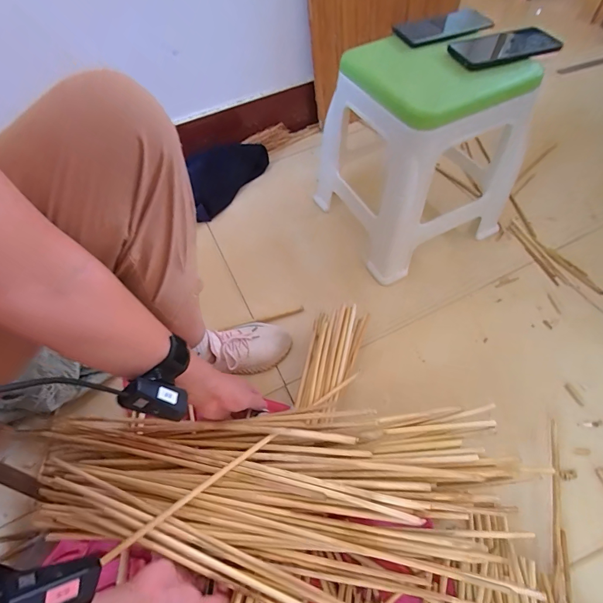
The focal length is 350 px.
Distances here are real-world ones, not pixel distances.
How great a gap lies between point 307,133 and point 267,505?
991mm

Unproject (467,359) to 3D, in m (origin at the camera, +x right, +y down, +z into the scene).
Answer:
(0.302, 0.106, 0.634)

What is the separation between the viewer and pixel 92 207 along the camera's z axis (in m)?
0.319

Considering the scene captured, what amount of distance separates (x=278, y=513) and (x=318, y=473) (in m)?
0.066

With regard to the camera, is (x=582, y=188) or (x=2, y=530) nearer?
(x=2, y=530)

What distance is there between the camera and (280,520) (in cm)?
43.0

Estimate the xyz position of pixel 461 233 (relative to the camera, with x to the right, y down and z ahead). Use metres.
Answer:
(0.374, -0.158, 0.816)

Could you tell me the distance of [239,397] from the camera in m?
0.484

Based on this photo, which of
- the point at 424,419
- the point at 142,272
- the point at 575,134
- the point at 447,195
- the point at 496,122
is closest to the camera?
the point at 142,272

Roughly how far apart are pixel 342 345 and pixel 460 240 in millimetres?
420

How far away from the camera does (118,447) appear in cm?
53.7

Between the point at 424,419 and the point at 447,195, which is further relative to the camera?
the point at 447,195

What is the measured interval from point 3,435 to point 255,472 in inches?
11.45

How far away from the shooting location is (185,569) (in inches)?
16.39

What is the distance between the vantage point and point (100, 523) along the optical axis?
425 mm

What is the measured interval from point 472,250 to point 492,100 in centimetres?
33.1

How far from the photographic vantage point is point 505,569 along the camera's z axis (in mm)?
448

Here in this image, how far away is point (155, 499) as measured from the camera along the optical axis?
45.4 cm

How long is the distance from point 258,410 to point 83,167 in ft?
1.269

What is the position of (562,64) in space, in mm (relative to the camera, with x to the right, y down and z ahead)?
(816, -741, 1090)

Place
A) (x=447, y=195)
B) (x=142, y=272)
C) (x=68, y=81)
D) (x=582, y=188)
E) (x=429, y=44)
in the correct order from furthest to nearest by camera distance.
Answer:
(x=582, y=188) > (x=447, y=195) > (x=429, y=44) > (x=142, y=272) > (x=68, y=81)

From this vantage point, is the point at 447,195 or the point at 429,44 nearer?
the point at 429,44

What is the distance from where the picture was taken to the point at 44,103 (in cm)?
27.1
